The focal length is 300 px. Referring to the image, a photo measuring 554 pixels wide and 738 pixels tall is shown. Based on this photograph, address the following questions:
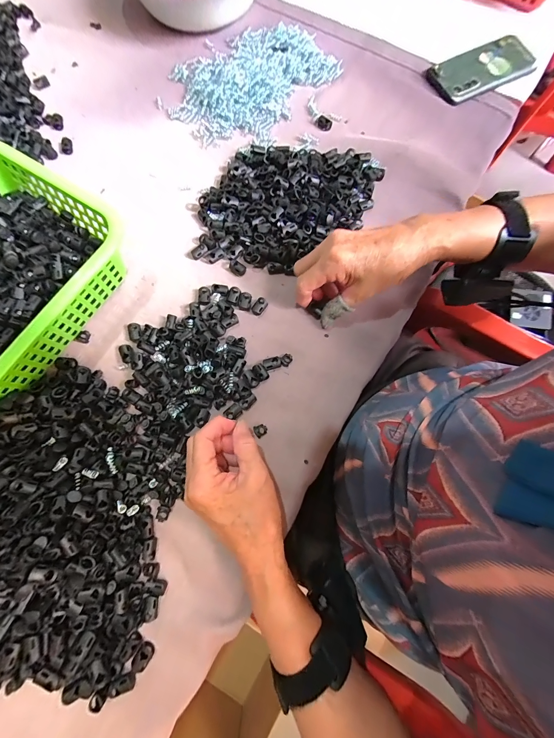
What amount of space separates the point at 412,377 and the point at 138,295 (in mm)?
356

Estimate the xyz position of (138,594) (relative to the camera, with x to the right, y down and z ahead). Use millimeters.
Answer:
(-130, 210, 276)

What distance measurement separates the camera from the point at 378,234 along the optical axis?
278mm

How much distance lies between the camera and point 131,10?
473mm

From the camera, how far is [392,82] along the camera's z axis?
464 millimetres

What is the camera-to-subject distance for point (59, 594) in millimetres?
255

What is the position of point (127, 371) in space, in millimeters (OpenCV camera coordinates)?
(-168, 2, 331)

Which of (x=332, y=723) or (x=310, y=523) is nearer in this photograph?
(x=332, y=723)

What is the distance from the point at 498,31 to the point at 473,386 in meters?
0.792

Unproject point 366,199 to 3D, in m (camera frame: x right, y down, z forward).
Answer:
(0.120, -0.228, 0.397)

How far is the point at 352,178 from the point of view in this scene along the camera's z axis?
15.04 inches

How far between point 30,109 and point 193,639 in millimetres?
695

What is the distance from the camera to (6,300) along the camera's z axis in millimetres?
298

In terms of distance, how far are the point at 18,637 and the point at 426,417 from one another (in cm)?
41.2

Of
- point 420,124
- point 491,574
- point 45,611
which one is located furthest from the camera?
point 420,124

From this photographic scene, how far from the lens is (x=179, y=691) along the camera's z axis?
26.5 centimetres

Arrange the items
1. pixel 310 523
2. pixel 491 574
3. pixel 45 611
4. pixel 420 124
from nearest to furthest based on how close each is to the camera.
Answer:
pixel 491 574, pixel 45 611, pixel 310 523, pixel 420 124

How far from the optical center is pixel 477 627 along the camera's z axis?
17.7 cm

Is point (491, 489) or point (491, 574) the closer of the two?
point (491, 574)

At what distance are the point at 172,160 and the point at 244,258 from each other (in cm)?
19.5

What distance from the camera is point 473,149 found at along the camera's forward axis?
43.2cm

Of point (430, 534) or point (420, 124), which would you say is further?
point (420, 124)

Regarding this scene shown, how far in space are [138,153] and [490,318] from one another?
527 mm
